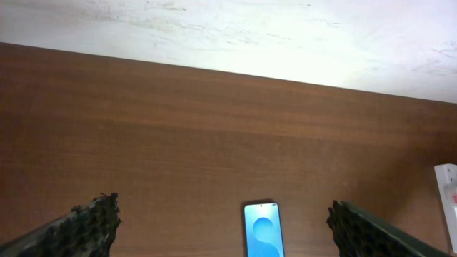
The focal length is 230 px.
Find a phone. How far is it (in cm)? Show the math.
Position in the image: (262, 220)
Opposite edges: (245, 232), (280, 229)
Size in pixels = √((280 − 245)² + (232 − 229)²) = 35 px
Real size ≈ 7.2 cm
Depth = focal length × real size ÷ size in pixels = 230 × 7.2 ÷ 35 = 47.3 cm
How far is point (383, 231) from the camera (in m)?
0.07
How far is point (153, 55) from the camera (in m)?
0.51
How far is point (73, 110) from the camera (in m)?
0.47
